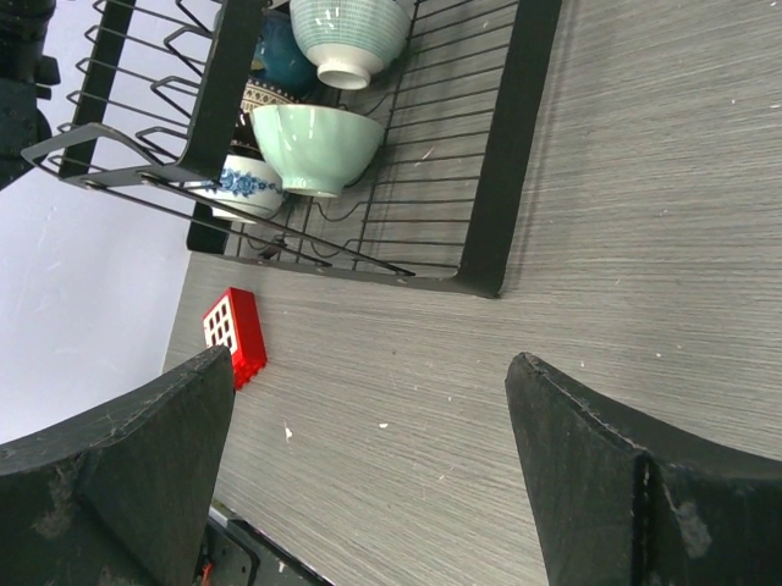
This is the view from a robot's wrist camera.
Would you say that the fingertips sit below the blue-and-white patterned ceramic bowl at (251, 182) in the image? Yes.
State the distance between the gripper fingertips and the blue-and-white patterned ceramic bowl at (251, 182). About 0.411 meters from the blue-and-white patterned ceramic bowl at (251, 182).
